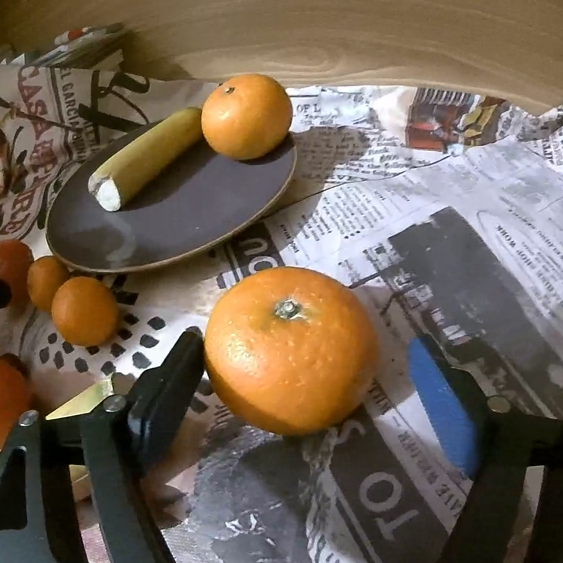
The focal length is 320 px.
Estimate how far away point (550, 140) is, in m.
0.245
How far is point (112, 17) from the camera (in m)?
0.261
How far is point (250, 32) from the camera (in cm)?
27.2
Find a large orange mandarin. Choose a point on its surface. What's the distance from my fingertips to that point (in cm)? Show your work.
Where the fingertips would meet: pixel (308, 346), depth ≈ 12.9 cm
Large orange mandarin: pixel (291, 350), depth ≈ 9.4 cm
Forward = object depth - fingertip depth = 9.4 - 12.9 = -3.5 cm
Right of the fingertips ≈ -0.5 cm
Down from the fingertips ≈ -0.9 cm
Total distance = sqrt(forward^2 + right^2 + down^2) = sqrt((-3.5)^2 + (-0.5)^2 + (-0.9)^2) = 3.6 cm
